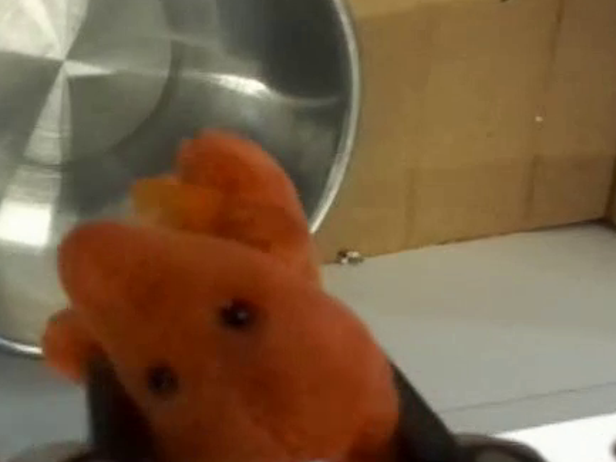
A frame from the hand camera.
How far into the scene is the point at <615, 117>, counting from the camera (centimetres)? About 33.6 centimetres
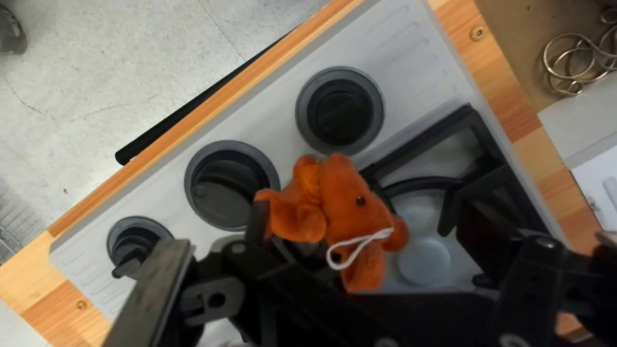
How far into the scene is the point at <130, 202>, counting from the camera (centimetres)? About 23.1 centimetres
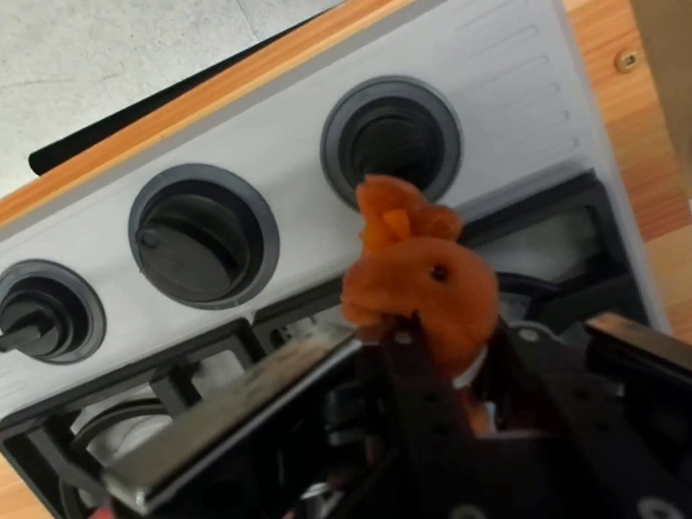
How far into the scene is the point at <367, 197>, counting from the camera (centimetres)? About 15.9 centimetres
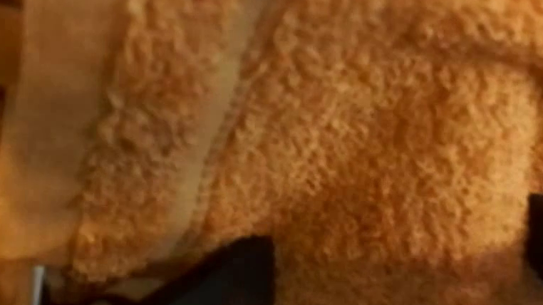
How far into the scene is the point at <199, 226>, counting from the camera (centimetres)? About 12.2 centimetres
